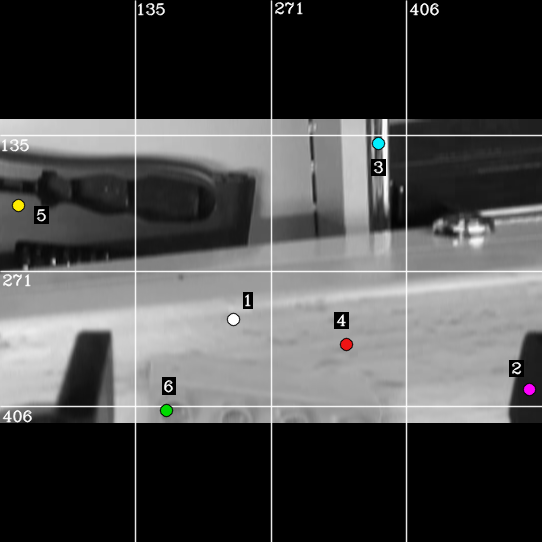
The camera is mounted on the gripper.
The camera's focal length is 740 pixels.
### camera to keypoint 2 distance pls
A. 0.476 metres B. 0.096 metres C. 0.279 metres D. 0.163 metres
D

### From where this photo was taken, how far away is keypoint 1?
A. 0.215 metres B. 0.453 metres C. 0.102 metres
A

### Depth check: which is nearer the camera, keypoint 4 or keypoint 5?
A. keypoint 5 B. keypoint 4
B

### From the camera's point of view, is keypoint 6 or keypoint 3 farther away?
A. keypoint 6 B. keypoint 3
B

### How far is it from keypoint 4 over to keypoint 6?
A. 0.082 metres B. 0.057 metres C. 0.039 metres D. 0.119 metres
B

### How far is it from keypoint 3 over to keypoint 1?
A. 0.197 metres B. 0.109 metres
B

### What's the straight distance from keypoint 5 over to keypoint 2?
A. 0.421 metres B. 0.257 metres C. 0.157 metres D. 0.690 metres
B

